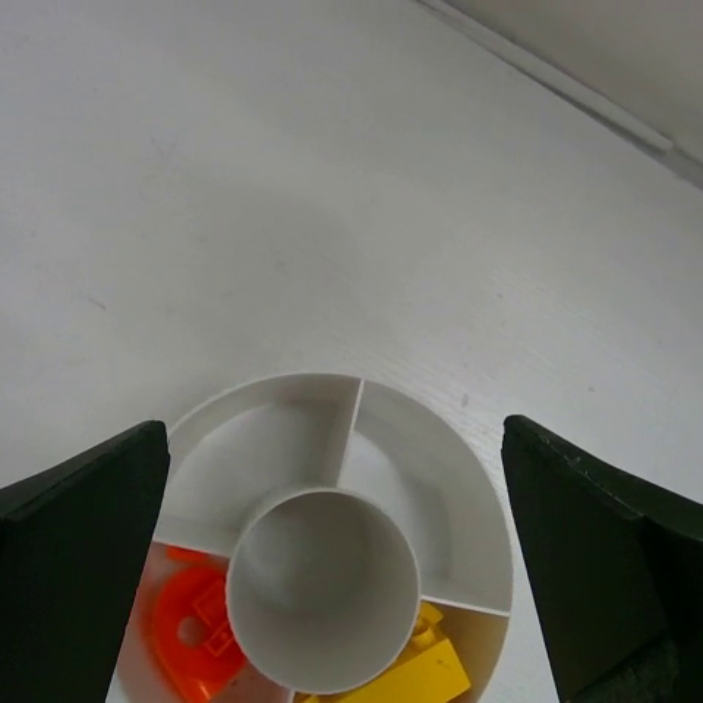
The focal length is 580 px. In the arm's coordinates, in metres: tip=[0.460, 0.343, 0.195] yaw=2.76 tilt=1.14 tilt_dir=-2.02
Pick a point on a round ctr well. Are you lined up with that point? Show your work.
Round ctr well: at (324, 588)
Spot straight below the gripper: (299, 469)
Offset right in the picture ≈ 0.013 m
Offset up in the picture ≈ -0.055 m
Picture right, in the arm's axes = (cos(yaw), sin(yaw)) = (cos(2.76), sin(2.76)) = (-0.928, 0.372)
Picture up, in the arm's axes = (-sin(yaw), cos(yaw)) = (-0.372, -0.928)
Move = offset right × picture right + offset up × picture up = 0.013 × (-0.928, 0.372) + (-0.055) × (-0.372, -0.928) = (0.008, 0.056) m
Goal = tip + move = (0.460, 0.343) + (0.008, 0.056) = (0.468, 0.399) m
Distance to move = √(0.008² + 0.056²) = 0.057 m
Lined up (within 0.02 m)? 0.057 ≥ 0.02, so no
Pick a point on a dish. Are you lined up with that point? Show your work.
Dish: at (469, 485)
Spot straight below the gripper: (299, 469)
Offset right in the picture ≈ 0.062 m
Offset up in the picture ≈ -0.011 m
Picture right, in the arm's axes = (cos(yaw), sin(yaw)) = (cos(2.76), sin(2.76)) = (-0.928, 0.372)
Picture up, in the arm's axes = (-sin(yaw), cos(yaw)) = (-0.372, -0.928)
Move = offset right × picture right + offset up × picture up = 0.062 × (-0.928, 0.372) + (-0.011) × (-0.372, -0.928) = (-0.053, 0.033) m
Goal = tip + move = (0.460, 0.343) + (-0.053, 0.033) = (0.407, 0.376) m
Distance to move = √((-0.053)² + 0.033²) = 0.062 m
Lined up (within 0.02 m)? 0.062 ≥ 0.02, so no
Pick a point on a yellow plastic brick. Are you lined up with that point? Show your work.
Yellow plastic brick: at (418, 667)
Spot straight below the gripper: (299, 469)
Offset right in the picture ≈ 0.040 m
Offset up in the picture ≈ -0.075 m
Picture right, in the arm's axes = (cos(yaw), sin(yaw)) = (cos(2.76), sin(2.76)) = (-0.928, 0.372)
Picture up, in the arm's axes = (-sin(yaw), cos(yaw)) = (-0.372, -0.928)
Move = offset right × picture right + offset up × picture up = 0.040 × (-0.928, 0.372) + (-0.075) × (-0.372, -0.928) = (-0.009, 0.084) m
Goal = tip + move = (0.460, 0.343) + (-0.009, 0.084) = (0.451, 0.427) m
Distance to move = √((-0.009)² + 0.084²) = 0.084 m
Lined up (within 0.02 m)? 0.084 ≥ 0.02, so no
